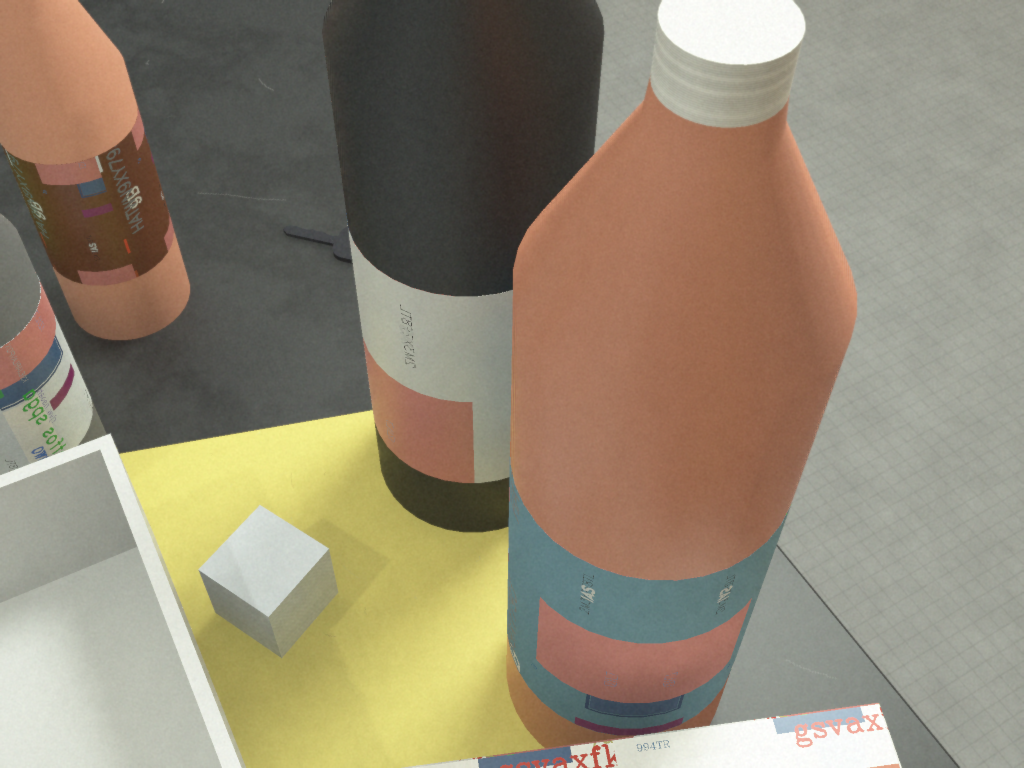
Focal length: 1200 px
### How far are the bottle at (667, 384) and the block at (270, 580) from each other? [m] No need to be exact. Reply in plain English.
Looks like 0.25 m.

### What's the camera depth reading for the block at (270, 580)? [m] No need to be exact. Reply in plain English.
Looks like 0.47 m.

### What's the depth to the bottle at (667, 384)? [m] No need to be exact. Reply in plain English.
Roughly 0.28 m.

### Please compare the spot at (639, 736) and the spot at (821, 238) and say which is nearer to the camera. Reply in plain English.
The spot at (821, 238), it seems.

